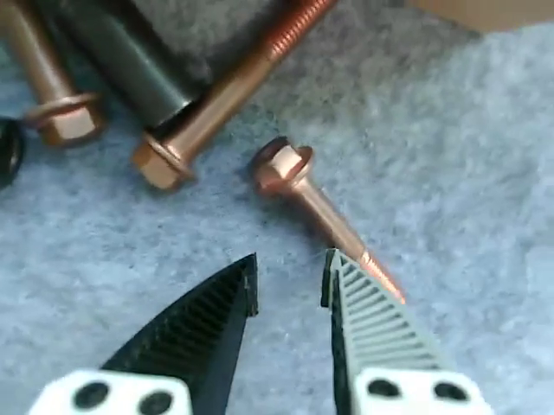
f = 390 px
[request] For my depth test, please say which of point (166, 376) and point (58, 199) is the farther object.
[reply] Point (58, 199)
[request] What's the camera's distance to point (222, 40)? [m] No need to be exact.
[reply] 0.11 metres
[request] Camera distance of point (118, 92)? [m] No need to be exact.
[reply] 0.09 metres
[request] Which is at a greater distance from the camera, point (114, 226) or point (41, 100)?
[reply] Point (114, 226)
